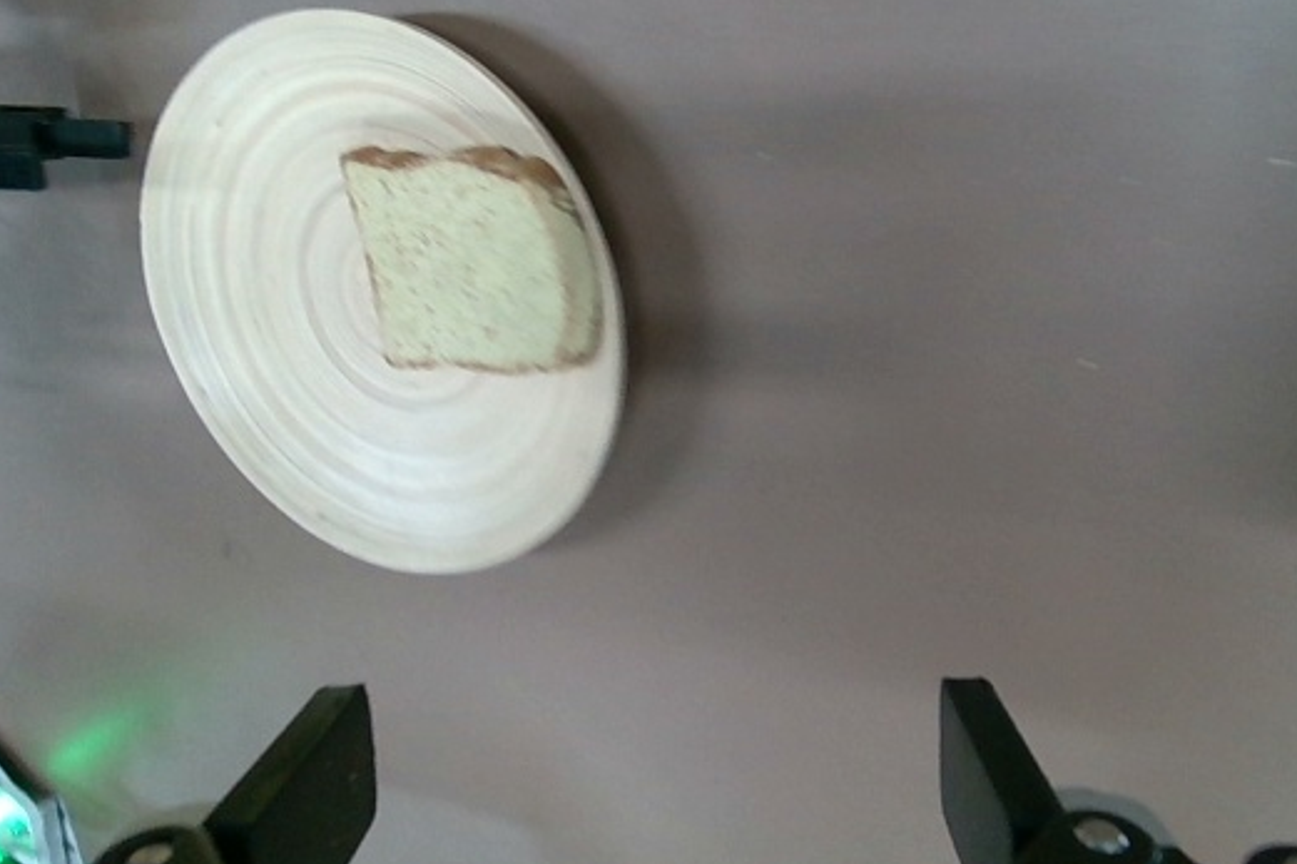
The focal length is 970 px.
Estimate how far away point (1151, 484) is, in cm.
42.3
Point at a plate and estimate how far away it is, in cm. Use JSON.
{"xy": [292, 419], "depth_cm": 56.3}
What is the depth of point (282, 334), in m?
0.549
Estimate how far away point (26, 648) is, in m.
0.790
